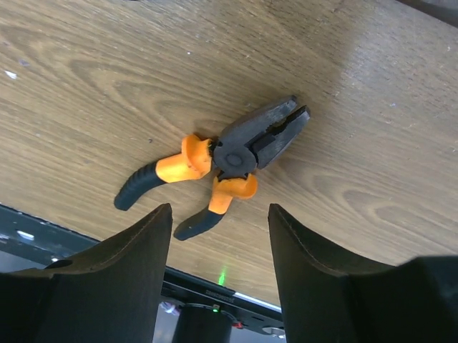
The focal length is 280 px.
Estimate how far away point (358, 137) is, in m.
0.12
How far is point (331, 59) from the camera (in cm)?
10.2
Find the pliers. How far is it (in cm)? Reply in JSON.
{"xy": [255, 139], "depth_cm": 12.3}
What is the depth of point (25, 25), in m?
0.12
